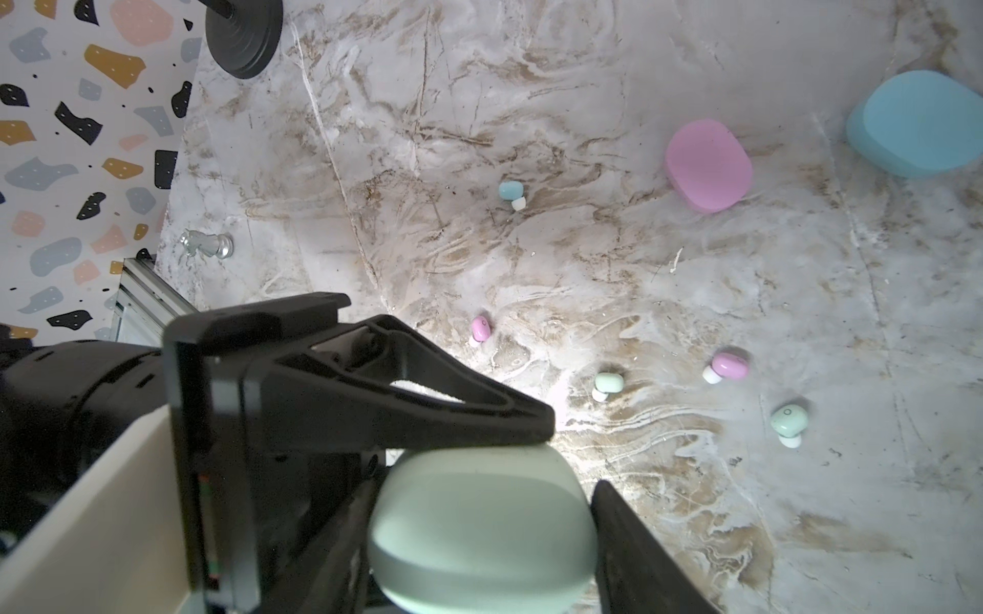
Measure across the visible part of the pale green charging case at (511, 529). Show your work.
Physical size ≈ 5.6 cm
Edges: (369, 529), (595, 529)
Size in the image = 595 − 369 = 226 px
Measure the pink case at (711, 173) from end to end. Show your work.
Physical size ≈ 6.0 cm
Edges: (681, 128), (733, 204)
Size in the image = √((733 − 681)² + (204 − 128)²) = 92 px
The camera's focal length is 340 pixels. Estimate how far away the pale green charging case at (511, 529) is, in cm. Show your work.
Depth = focal length × physical size / size in the image = 340 × 5.6 / 226 = 8.4 cm
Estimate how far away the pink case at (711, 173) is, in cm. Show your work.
Depth = focal length × physical size / size in the image = 340 × 6.0 / 92 = 22.2 cm
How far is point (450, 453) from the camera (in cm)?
9.1
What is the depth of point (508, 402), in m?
0.10
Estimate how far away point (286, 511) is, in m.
0.10
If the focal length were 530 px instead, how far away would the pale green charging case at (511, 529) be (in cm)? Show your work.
Depth = focal length × physical size / size in the image = 530 × 5.6 / 226 = 13.1 cm
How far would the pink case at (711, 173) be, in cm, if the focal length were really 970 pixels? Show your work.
Depth = focal length × physical size / size in the image = 970 × 6.0 / 92 = 63.3 cm
